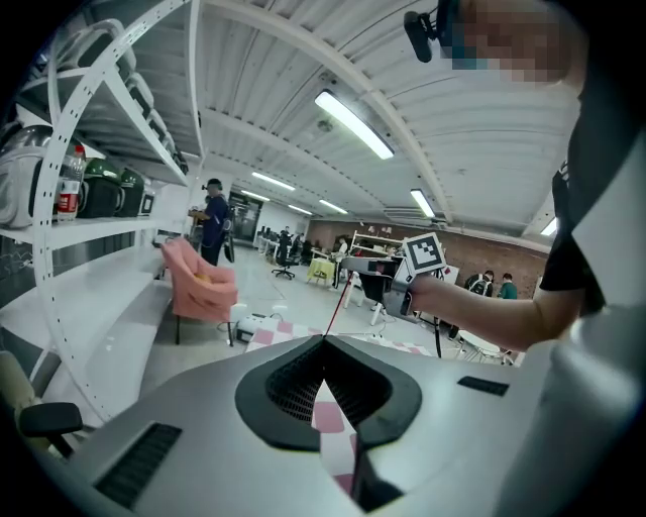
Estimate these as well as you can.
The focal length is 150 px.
> Report the depth value at point (x=363, y=129). Give it in centimetres.
139
> Using depth, how far is point (x=458, y=209) from point (x=363, y=129) in centimetres?
319
> Is point (x=303, y=120) less than 80 centimeters out from the lens? Write 1 for yes and 0 for no.
0
> closest to cam between point (x=259, y=192) and point (x=363, y=263)?
point (x=363, y=263)
